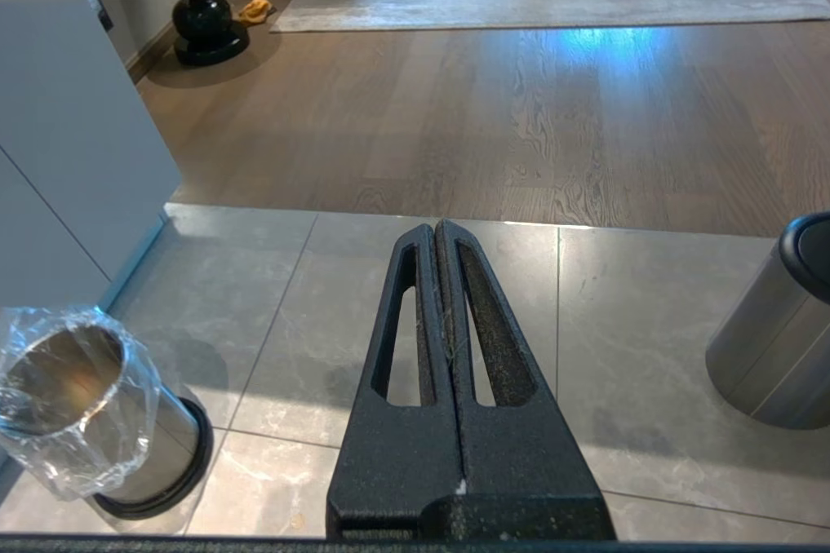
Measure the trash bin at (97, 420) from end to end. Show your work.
Physical size ≈ 36.9 cm
Opposite edges: (9, 338), (182, 498)
Apparent size = √((182 - 9)² + (498 - 338)²) = 236 px
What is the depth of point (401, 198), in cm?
127.2
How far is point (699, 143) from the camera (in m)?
1.274
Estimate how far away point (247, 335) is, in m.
1.059
